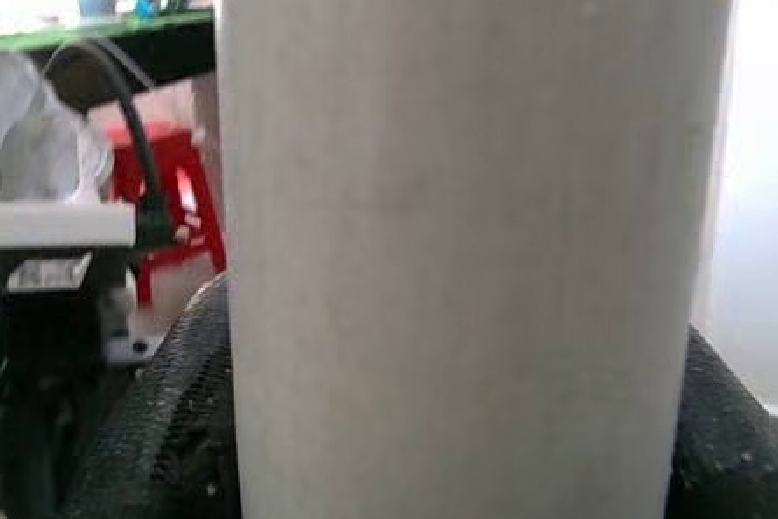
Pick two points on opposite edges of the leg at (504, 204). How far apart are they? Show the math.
Physical span ≈ 3.8 cm
Opposite edges: (226, 204), (703, 204)
Span in pixels = 703 − 226 = 477 px
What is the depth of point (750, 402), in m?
0.07
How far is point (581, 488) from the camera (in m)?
0.05
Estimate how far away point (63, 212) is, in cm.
20.1
